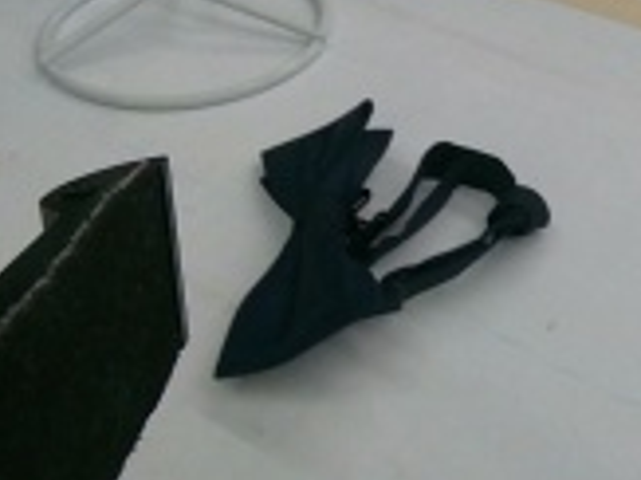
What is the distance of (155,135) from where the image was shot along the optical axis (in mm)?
357

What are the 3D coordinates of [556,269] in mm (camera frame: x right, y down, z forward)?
(80, 10, 285)

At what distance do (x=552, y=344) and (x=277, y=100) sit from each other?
0.552 ft

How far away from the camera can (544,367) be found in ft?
0.840

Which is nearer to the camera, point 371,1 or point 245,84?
point 245,84

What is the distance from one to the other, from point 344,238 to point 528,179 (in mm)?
90

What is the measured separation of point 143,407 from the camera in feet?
0.312

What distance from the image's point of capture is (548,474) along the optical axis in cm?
23.1

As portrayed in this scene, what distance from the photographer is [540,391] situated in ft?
0.820

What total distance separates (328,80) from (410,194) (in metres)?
0.095

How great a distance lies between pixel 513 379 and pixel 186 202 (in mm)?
139

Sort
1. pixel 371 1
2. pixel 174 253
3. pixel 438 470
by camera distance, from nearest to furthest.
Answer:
pixel 174 253 → pixel 438 470 → pixel 371 1

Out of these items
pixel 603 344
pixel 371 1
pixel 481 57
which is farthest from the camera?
pixel 371 1

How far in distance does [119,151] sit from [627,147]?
20.2cm

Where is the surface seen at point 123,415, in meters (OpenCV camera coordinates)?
(-0.019, 0.017, 0.090)

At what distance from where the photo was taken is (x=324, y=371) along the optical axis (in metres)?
0.263

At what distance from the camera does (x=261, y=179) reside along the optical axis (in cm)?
32.8

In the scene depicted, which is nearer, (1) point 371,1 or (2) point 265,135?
(2) point 265,135

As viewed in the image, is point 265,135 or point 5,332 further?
point 265,135

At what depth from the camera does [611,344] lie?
260 mm

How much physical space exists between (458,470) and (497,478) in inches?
0.42

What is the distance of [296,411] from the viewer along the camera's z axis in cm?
25.4

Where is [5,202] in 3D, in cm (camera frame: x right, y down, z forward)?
(-11.4, -1.5, 33.3)
